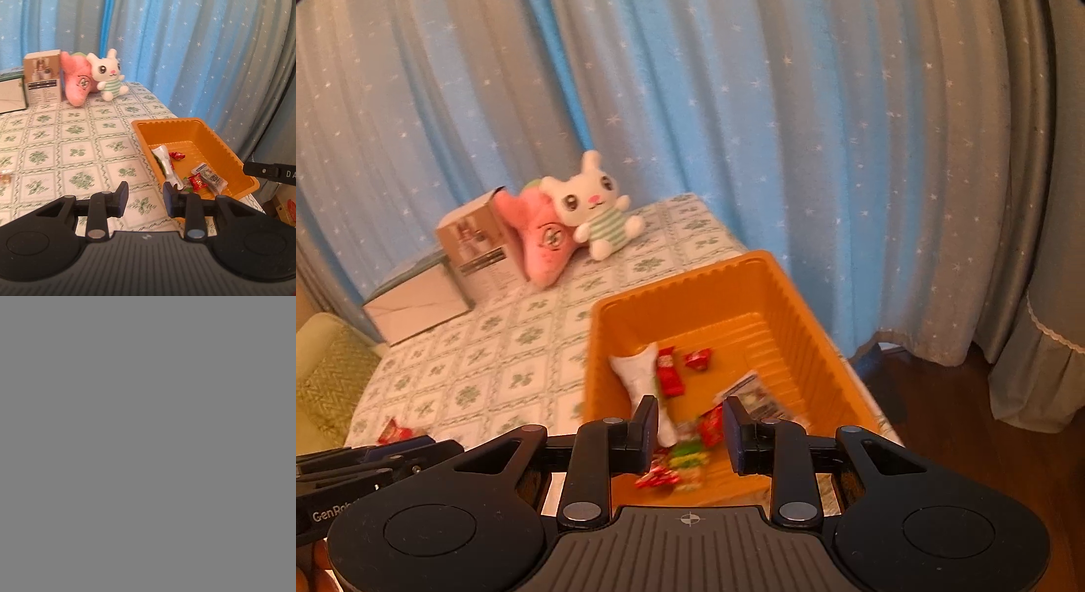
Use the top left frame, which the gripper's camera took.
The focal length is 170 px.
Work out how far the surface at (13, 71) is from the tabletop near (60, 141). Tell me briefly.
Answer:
Approximately 40.4 cm.
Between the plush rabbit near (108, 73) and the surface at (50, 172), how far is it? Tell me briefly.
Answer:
It's about 38.7 cm.
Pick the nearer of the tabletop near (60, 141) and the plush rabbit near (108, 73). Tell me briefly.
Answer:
It looks like the tabletop is nearer.
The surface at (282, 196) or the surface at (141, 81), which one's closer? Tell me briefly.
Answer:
Pretty sure it's the surface at (141, 81).
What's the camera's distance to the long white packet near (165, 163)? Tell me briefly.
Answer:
35.7 cm.
